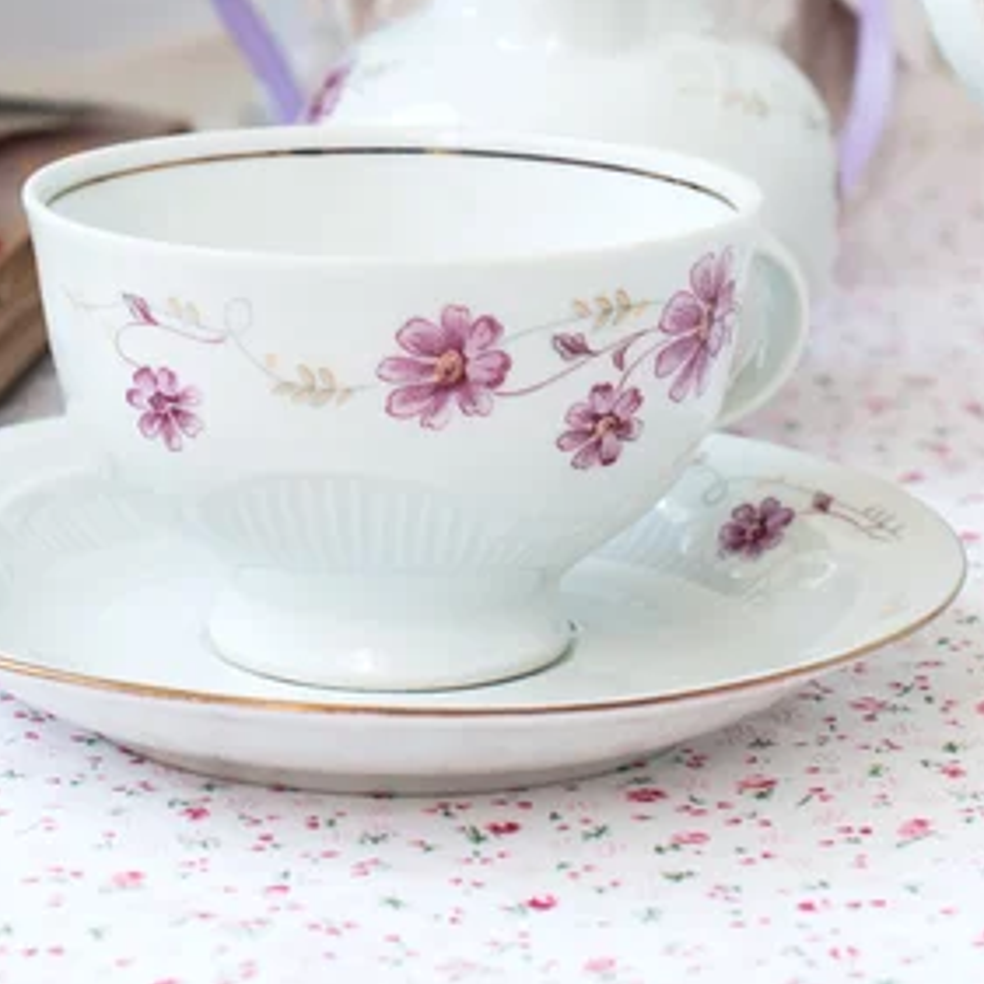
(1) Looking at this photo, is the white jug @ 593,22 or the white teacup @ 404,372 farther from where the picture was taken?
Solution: The white jug is further.
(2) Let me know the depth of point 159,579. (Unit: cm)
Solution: Roughly 57.1 cm from the viewpoint.
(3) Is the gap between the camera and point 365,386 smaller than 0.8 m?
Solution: yes
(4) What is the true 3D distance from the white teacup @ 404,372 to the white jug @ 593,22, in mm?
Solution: About 152 mm.
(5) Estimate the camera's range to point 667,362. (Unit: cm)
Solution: Point 667,362 sits about 52.5 cm away.
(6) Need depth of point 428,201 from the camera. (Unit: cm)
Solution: Roughly 58.1 cm from the viewpoint.
